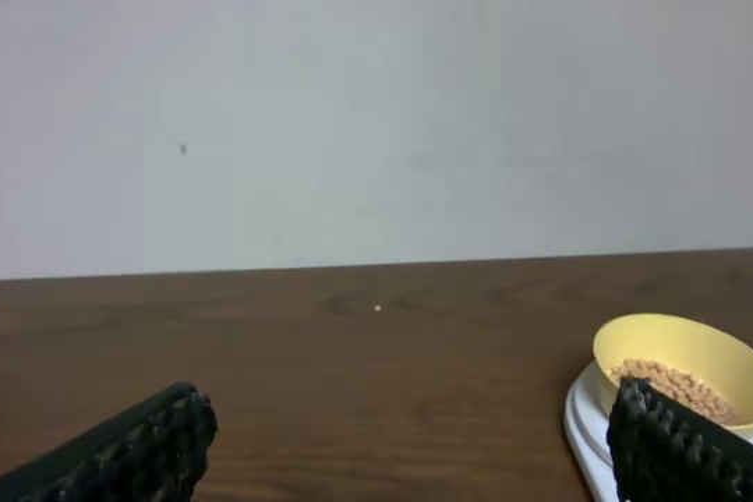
Determine if the bowl near (688,366) is positioned left of the end effector.
No.
I want to know how far the bowl near (688,366) is from the camera.
35.8 cm, roughly.
